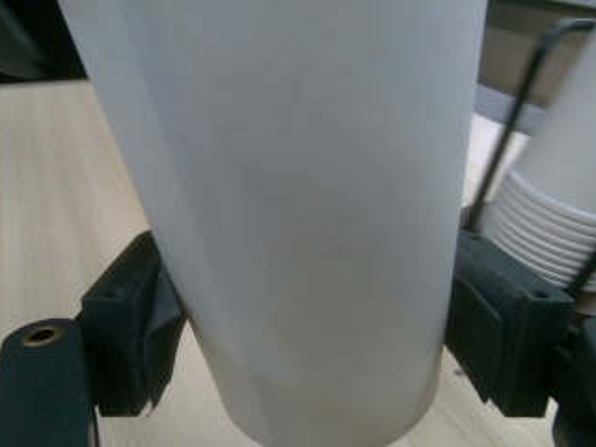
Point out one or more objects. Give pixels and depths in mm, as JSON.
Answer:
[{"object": "cup", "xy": [295, 187], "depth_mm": 51}]

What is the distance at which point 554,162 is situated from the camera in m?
0.207

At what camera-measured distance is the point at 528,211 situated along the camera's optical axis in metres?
0.221

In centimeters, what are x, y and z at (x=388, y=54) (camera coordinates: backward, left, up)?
(-4.5, -1.0, 1.8)

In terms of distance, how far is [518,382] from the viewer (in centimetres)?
7.2

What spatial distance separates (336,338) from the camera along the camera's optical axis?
6.6 cm

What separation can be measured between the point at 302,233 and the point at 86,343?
1.58 inches

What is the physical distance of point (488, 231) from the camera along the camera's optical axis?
0.799 ft

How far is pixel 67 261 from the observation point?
207mm

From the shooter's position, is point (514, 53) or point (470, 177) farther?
point (514, 53)

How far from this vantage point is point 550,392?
7.2 cm

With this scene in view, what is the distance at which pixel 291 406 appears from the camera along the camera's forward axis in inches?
2.91

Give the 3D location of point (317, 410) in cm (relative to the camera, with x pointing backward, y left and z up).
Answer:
(-7.4, -0.3, -3.4)

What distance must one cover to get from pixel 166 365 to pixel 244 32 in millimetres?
58

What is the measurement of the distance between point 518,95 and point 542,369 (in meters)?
0.180

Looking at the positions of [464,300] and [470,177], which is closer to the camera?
[464,300]

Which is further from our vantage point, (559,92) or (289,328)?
(559,92)

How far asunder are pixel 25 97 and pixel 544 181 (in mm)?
429
